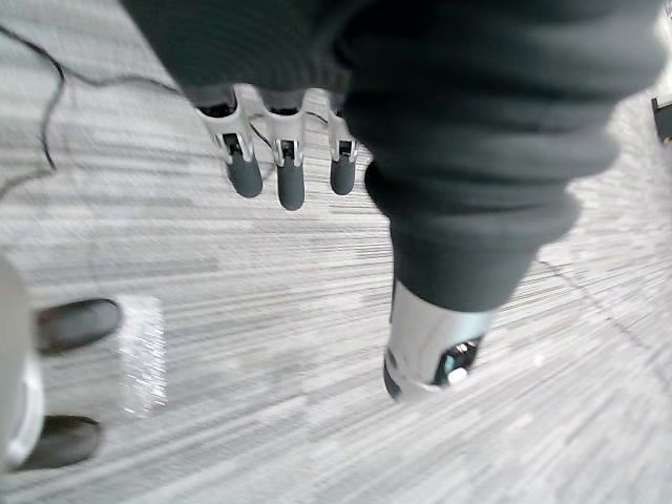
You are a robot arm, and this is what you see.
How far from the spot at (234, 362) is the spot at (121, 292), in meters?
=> Just about 0.247 m.
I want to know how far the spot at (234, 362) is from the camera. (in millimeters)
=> Somewhere near 658 mm.
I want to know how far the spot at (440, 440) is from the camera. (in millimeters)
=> It's 940 mm away.
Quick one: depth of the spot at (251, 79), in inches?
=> It's roughly 2.7 in from the lens.
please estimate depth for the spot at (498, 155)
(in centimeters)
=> The spot at (498, 155) sits about 4.9 cm away.
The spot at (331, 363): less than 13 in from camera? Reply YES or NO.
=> NO
